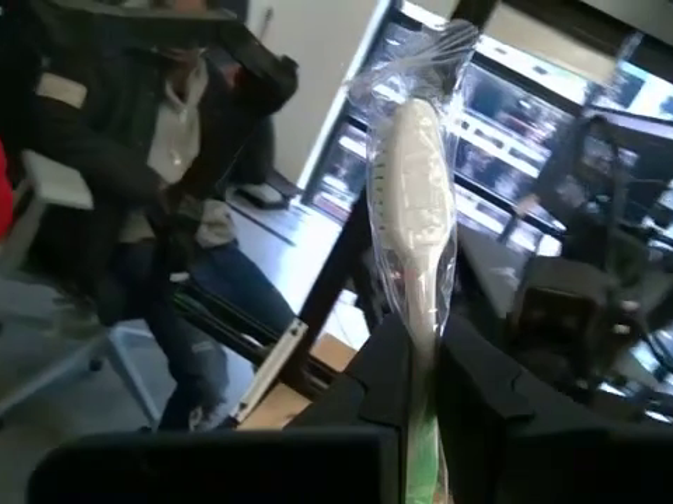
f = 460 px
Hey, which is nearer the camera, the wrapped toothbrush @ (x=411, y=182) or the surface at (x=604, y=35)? the wrapped toothbrush @ (x=411, y=182)
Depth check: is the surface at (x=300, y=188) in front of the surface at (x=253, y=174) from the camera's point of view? no
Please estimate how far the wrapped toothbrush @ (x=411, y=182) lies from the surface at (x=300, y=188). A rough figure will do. 3.8m
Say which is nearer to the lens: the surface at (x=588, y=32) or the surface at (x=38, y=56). the surface at (x=38, y=56)
